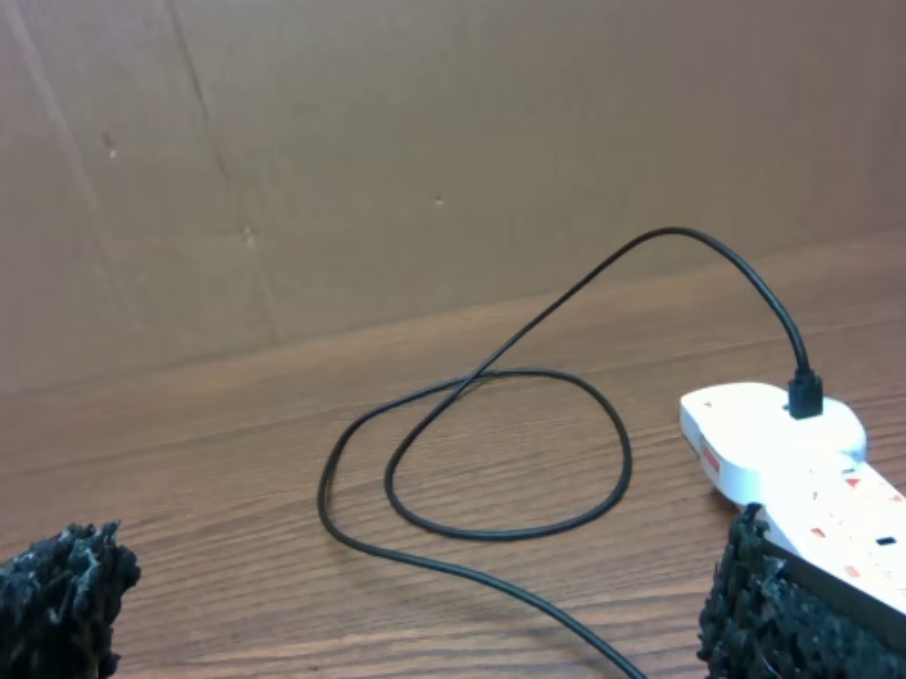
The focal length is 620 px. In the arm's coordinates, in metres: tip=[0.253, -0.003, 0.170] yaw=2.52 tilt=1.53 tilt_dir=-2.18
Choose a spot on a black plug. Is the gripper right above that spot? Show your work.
Black plug: at (806, 398)
Going straight down, the gripper lands: below the picture
Gap right in the picture ≈ 0.159 m
Gap up in the picture ≈ 0.176 m
Picture right, in the arm's axes = (cos(yaw), sin(yaw)) = (cos(2.52), sin(2.52)) = (-0.813, 0.582)
Picture up, in the arm's axes = (-sin(yaw), cos(yaw)) = (-0.582, -0.813)
Move = gap right * picture right + gap up * picture up = 0.159 * (-0.813, 0.582) + 0.176 * (-0.582, -0.813) = (-0.232, -0.051) m
Goal = tip + move = (0.253, -0.003) + (-0.232, -0.051) = (0.021, -0.054) m
Length of the move = sqrt((-0.232)^2 + (-0.051)^2) = 0.238 m
Lined up (within 0.02 m)? 0.238 >= 0.02, so no
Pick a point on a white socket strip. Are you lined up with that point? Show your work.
White socket strip: at (825, 489)
Going straight down, the gripper lands: below the picture
Gap right in the picture ≈ 0.163 m
Gap up in the picture ≈ 0.159 m
Picture right, in the arm's axes = (cos(yaw), sin(yaw)) = (cos(2.52), sin(2.52)) = (-0.813, 0.582)
Picture up, in the arm's axes = (-sin(yaw), cos(yaw)) = (-0.582, -0.813)
Move = gap right * picture right + gap up * picture up = 0.163 * (-0.813, 0.582) + 0.159 * (-0.582, -0.813) = (-0.225, -0.034) m
Goal = tip + move = (0.253, -0.003) + (-0.225, -0.034) = (0.028, -0.037) m
Length of the move = sqrt((-0.225)^2 + (-0.034)^2) = 0.228 m
Lined up (within 0.02 m)? 0.228 >= 0.02, so no
